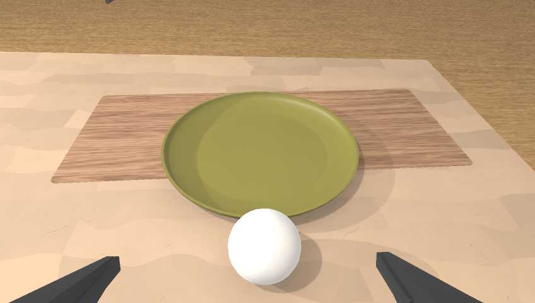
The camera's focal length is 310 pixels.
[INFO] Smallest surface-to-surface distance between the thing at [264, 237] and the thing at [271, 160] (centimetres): 0.7 centimetres
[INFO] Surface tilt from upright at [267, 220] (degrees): 83 degrees
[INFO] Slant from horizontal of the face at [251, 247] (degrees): 39 degrees
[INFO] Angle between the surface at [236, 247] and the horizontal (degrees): 56 degrees
